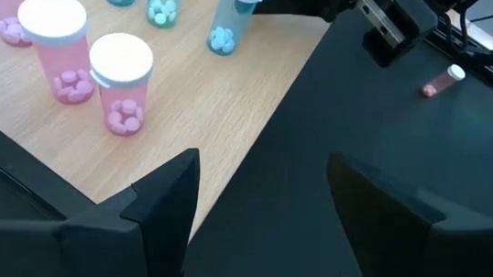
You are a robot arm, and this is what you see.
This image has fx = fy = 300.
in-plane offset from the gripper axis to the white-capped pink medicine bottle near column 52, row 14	9 centimetres left, 5 centimetres up.
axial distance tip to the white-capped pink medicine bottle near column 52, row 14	4 centimetres.
